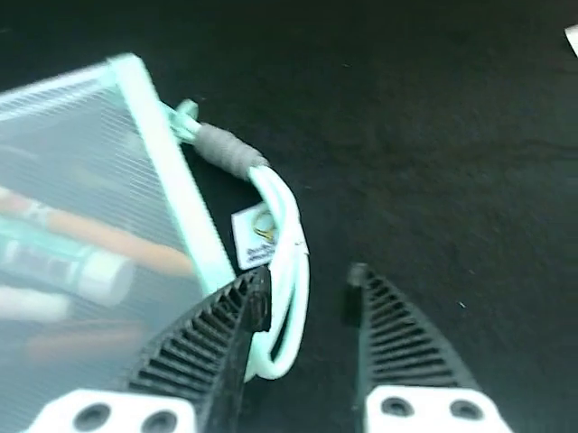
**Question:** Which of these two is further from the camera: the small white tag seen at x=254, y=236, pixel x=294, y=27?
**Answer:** pixel x=294, y=27

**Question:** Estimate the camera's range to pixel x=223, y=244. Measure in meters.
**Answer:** 0.190 meters

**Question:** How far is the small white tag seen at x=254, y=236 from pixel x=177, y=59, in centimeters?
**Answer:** 12.7 centimeters

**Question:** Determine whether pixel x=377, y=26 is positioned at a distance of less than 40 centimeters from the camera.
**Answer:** yes

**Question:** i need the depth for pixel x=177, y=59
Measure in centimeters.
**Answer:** 24.5 centimeters

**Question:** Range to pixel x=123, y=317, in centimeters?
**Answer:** 17.1 centimeters

